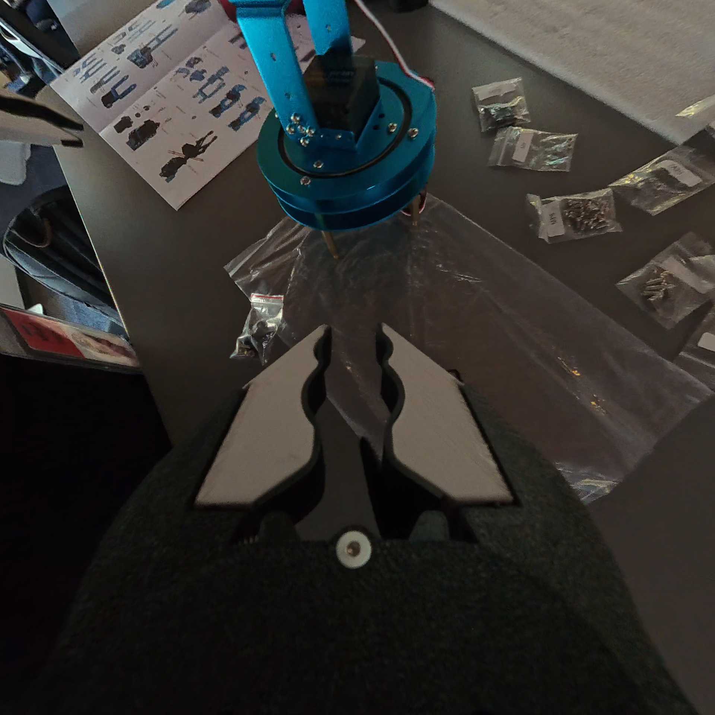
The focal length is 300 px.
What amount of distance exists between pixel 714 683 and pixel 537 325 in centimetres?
18.9

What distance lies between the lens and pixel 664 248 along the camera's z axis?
0.665 ft

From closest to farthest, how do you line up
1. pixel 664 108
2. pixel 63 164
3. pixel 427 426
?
pixel 427 426 < pixel 664 108 < pixel 63 164

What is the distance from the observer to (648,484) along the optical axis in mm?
166

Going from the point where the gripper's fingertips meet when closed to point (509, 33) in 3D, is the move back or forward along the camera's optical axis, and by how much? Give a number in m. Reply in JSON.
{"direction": "forward", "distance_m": 0.138}

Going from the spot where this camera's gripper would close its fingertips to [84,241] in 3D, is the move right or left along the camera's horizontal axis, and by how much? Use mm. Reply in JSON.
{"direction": "left", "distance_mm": 690}

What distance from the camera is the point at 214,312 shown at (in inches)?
10.43

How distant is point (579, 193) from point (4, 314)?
0.409 metres

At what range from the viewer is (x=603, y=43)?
26.4 cm

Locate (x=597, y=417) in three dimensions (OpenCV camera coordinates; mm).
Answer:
(144, 36, 181)

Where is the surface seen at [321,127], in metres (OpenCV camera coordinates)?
(-0.022, -0.138, 0.181)

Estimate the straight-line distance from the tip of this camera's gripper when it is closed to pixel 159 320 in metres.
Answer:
0.219

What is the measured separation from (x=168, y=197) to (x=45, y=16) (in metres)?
3.481

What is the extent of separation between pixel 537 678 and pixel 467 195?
0.282 m

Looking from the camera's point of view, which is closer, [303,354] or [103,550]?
[103,550]

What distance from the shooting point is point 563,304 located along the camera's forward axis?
0.673 feet

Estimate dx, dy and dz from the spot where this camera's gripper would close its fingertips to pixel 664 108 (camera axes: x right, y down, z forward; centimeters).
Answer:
(23.9, -17.8, 8.1)

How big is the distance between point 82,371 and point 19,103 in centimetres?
27.2

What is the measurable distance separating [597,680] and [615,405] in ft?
0.621

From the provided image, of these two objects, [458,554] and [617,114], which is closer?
[458,554]

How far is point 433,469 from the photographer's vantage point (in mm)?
69

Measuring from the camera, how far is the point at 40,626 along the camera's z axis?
150 mm

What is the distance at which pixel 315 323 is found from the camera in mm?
241

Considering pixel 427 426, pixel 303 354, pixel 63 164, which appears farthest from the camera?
pixel 63 164

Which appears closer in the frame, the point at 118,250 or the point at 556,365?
the point at 556,365

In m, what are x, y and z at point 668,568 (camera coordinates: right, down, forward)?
(0.159, 0.108, 0.153)

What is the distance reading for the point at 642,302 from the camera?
7.69 inches
